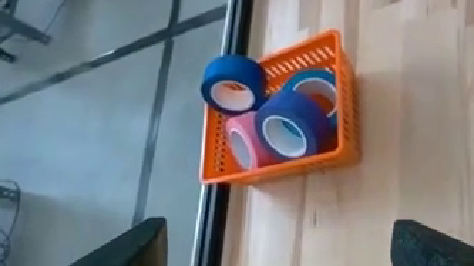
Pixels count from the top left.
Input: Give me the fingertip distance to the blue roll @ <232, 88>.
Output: 34.2 cm.
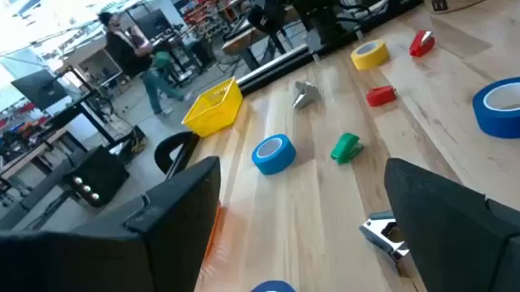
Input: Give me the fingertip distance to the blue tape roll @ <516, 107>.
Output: 26.9 cm.
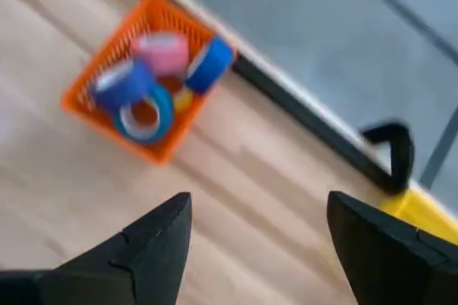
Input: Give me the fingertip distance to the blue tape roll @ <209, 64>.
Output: 20.9 cm.
